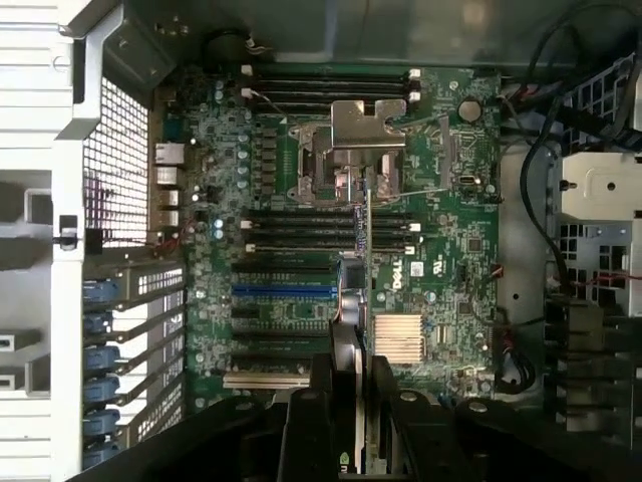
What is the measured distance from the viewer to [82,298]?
210 millimetres

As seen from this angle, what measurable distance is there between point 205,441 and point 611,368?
311 millimetres

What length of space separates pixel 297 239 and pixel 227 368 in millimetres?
133

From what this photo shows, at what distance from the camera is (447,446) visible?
0.080m

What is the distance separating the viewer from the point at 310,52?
34.5 cm

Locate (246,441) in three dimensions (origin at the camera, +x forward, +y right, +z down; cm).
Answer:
(9.3, -1.7, 4.6)

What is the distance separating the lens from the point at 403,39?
0.315 m

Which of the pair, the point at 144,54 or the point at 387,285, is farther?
the point at 387,285

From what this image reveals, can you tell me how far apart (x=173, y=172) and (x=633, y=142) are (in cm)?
35.1

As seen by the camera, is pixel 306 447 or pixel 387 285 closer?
pixel 306 447

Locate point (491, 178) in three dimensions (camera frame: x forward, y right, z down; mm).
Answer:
(356, 155, -61)

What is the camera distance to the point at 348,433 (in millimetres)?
130

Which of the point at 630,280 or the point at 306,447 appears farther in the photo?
the point at 630,280

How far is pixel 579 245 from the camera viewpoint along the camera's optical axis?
1.098ft

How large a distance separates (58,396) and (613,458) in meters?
0.241

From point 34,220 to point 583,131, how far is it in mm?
466

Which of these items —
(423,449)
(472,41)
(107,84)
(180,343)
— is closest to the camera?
(423,449)

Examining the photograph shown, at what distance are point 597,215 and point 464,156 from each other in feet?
0.392

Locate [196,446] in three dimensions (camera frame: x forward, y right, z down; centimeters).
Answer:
(8.3, -2.6, 4.3)

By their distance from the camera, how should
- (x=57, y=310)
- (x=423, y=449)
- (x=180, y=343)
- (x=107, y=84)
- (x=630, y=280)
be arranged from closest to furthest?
(x=423, y=449), (x=57, y=310), (x=107, y=84), (x=630, y=280), (x=180, y=343)

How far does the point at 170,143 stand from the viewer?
1.137 feet

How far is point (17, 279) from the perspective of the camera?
1.211 ft

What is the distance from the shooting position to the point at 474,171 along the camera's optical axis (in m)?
0.356
